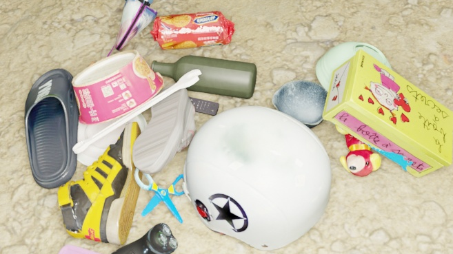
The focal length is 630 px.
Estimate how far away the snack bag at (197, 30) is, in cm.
133.1
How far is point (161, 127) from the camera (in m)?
1.091
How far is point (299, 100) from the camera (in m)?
1.160
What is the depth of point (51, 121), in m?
1.156
